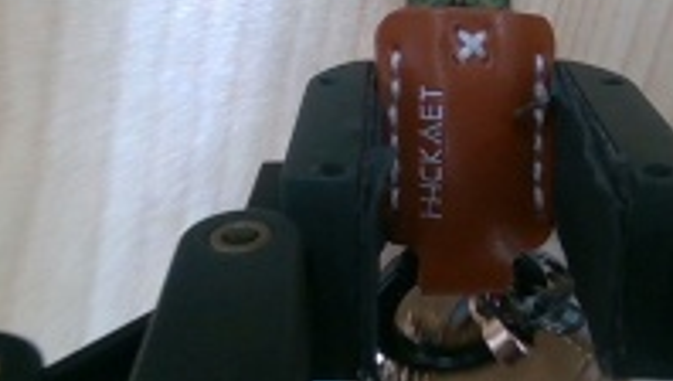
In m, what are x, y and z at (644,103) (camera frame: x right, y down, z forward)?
(0.040, -0.011, 0.092)

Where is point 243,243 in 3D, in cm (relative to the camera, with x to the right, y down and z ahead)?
(-1.0, 0.6, 8.2)

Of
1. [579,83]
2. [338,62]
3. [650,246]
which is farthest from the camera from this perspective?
[338,62]

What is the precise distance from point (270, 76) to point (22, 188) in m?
0.05

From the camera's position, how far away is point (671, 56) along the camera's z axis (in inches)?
5.18

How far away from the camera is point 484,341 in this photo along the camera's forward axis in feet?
0.38

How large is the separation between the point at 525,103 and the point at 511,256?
0.02 m

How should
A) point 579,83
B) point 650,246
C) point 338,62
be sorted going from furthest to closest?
point 338,62 → point 579,83 → point 650,246

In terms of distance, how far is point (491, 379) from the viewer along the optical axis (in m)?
0.12

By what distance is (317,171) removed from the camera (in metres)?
0.08

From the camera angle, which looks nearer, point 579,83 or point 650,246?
point 650,246

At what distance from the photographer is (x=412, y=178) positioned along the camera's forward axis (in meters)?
0.11

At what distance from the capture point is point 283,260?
7.6 centimetres

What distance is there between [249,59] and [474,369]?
0.07 meters

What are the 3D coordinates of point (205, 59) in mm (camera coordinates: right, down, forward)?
(-23, -24, 136)

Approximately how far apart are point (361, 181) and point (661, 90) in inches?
3.03

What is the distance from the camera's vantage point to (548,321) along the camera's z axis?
0.11 metres

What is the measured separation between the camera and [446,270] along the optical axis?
10.7 cm

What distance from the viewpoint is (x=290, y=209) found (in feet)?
0.27

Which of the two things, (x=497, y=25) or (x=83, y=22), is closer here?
(x=497, y=25)

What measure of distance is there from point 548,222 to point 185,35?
7.3 centimetres

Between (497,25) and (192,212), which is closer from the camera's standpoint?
(497,25)
